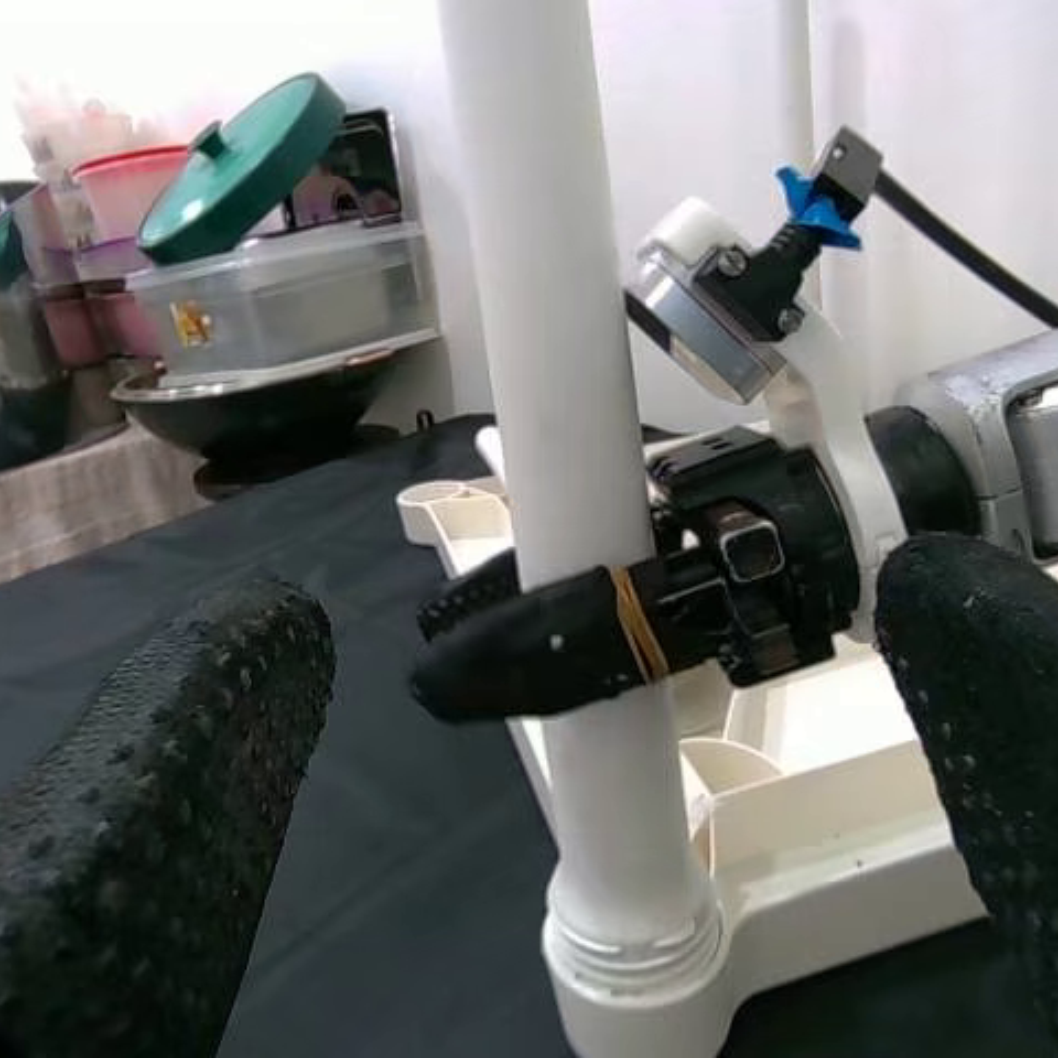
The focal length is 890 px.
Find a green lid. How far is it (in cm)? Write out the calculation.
Location: (245, 197)
Opposite edges: (147, 255), (329, 88)
Apparent span = √((329 - 147)² + (255 - 88)²) = 247 px
Real span ≈ 26.8 cm
Distance from the camera = focal length × real span / apparent span = 890 × 26.8 / 247 = 96.6 cm
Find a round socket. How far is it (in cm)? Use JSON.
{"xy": [640, 973], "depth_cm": 24.2}
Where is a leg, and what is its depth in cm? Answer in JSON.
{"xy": [560, 486], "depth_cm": 21.0}
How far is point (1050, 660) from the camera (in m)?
0.07
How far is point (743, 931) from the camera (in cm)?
26.2
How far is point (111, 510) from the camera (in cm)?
115.2
